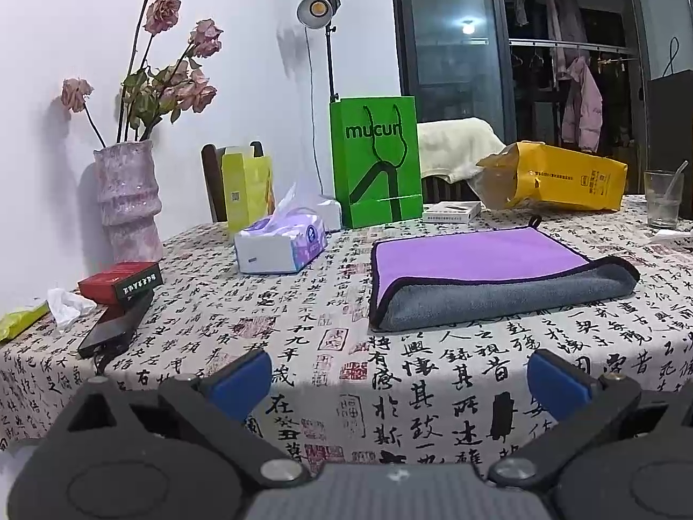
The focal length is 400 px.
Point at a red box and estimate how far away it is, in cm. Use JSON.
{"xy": [111, 287], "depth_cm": 45.6}
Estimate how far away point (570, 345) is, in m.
0.31
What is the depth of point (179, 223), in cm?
97.9
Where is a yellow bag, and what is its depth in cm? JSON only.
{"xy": [529, 173], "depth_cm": 72.0}
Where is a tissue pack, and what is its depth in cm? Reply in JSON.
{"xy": [281, 243], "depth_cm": 54.8}
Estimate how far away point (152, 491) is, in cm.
4.5
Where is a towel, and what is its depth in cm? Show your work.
Pixel: (451, 148)
Edge pixels: (458, 119), (465, 179)
Apparent span = sqrt((465 - 458)^2 + (179 - 119)^2) = 60 px
Real span ≈ 27.2 cm
Distance = focal length * real span / apparent span = 400 * 27.2 / 60 = 181.3 cm
